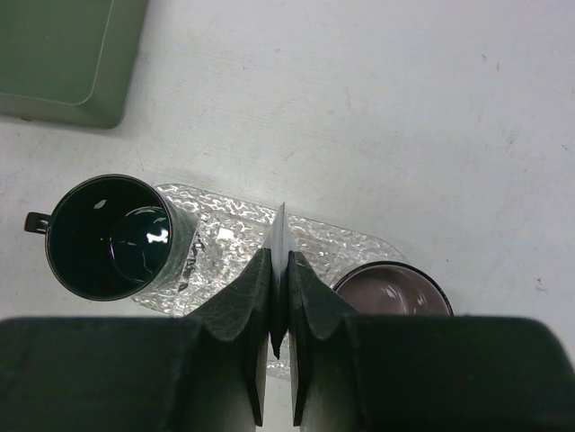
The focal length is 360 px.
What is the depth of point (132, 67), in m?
0.354
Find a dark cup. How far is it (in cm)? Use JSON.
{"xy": [382, 287], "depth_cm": 31.1}
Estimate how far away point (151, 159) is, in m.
0.343
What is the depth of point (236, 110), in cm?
35.1
